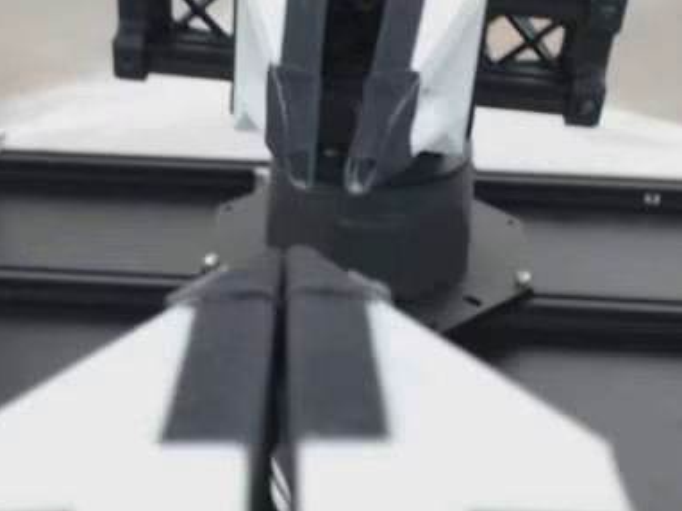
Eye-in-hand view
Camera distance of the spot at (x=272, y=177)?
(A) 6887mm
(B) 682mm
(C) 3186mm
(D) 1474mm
(B)
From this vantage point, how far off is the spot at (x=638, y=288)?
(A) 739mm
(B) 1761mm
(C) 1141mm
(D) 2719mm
(A)
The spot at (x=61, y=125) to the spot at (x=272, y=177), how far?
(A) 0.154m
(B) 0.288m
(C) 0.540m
(B)
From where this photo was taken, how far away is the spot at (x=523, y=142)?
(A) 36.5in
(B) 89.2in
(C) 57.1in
(A)
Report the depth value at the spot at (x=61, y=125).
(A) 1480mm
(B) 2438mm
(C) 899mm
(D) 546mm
(C)
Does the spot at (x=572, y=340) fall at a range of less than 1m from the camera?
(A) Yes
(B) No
(A)
